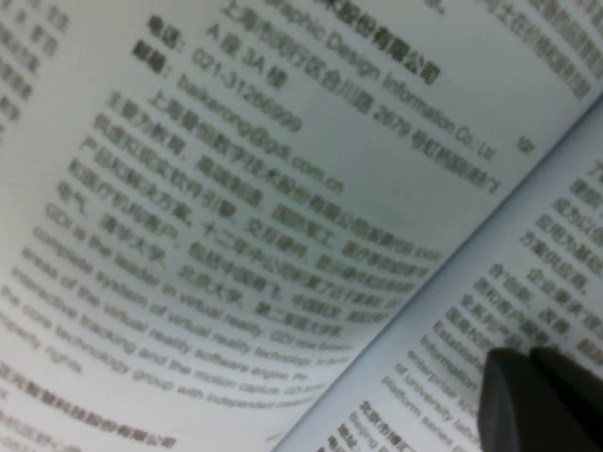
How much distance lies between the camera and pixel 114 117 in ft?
0.31

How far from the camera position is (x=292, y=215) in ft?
0.34

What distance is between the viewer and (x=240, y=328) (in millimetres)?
112

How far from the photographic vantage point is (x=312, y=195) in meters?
0.10

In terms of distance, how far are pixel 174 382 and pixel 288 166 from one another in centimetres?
5.0

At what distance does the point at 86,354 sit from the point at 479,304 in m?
0.08

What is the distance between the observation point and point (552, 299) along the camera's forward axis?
0.12 meters

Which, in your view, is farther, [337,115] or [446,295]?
[446,295]

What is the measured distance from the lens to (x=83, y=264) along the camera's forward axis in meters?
0.10

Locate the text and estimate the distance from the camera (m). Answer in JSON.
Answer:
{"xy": [236, 187], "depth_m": 0.099}

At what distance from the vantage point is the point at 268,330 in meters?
0.12

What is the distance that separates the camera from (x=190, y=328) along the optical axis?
0.360 ft

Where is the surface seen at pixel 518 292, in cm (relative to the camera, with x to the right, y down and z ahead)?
(4.6, 1.1, 12.0)

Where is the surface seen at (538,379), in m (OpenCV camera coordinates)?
(0.041, 0.024, 0.100)

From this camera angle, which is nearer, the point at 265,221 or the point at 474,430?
the point at 265,221

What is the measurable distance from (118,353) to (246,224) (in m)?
0.04
